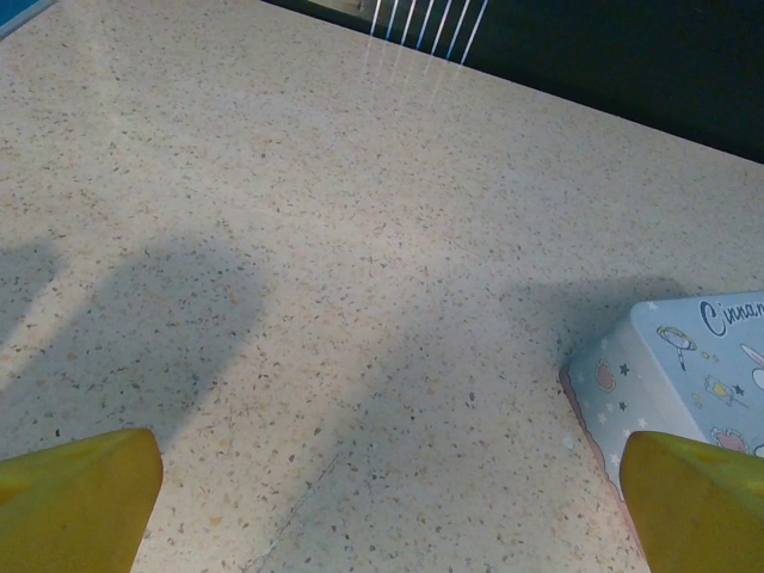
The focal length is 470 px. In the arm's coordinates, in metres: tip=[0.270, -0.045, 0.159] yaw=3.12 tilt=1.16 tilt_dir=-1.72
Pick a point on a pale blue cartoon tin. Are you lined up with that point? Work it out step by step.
Pale blue cartoon tin: pixel (677, 369)
Spot straight below the gripper: (296, 561)
Gap right in the image ≈ 0.170 m
Gap up in the image ≈ 0.082 m
Image right, in the arm's axes = (cos(yaw), sin(yaw)) = (cos(3.12), sin(3.12)) = (-1.000, 0.022)
Image up, in the arm's axes = (-sin(yaw), cos(yaw)) = (-0.022, -1.000)
Move = gap right * image right + gap up * image up = 0.170 * (-1.000, 0.022) + 0.082 * (-0.022, -1.000) = (-0.172, -0.078) m
Goal = tip + move = (0.270, -0.045) + (-0.172, -0.078) = (0.098, -0.123) m
Length of the move = sqrt((-0.172)^2 + (-0.078)^2) = 0.189 m
Lined up (within 0.02 m)? 0.189 >= 0.02, so no
